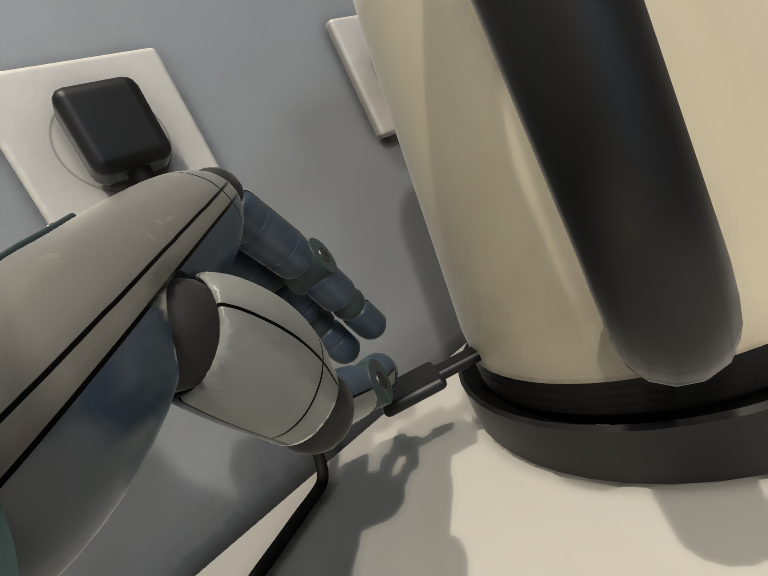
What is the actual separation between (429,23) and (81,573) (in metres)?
0.27

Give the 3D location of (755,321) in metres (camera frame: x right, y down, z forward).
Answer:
(0.105, 0.009, 0.120)

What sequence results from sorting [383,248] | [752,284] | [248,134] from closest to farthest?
[752,284]
[248,134]
[383,248]

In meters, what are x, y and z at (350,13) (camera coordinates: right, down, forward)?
(-0.024, -0.197, 0.305)

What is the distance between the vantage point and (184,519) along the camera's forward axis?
214 millimetres

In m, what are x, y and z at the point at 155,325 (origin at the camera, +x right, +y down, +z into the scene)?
(-0.037, 0.006, 0.069)

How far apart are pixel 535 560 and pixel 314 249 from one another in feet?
0.40

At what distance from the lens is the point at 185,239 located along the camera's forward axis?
0.284 ft

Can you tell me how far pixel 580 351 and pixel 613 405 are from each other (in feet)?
0.07

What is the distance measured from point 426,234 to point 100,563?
26.5 centimetres

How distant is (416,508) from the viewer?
17.4 cm

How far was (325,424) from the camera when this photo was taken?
0.11m

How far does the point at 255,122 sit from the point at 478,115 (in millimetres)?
169

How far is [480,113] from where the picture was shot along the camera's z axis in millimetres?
134

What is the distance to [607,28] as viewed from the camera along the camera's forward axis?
61 millimetres

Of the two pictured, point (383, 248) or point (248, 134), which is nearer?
point (248, 134)

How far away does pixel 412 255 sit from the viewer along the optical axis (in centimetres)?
31.2

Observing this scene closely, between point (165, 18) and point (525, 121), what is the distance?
24.8 cm

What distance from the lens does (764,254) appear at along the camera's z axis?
118mm

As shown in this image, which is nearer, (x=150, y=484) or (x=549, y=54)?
(x=549, y=54)

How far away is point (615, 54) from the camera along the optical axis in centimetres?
6.1

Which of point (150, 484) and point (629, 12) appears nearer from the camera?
point (629, 12)

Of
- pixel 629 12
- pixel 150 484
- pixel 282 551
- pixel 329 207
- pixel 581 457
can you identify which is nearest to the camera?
pixel 629 12
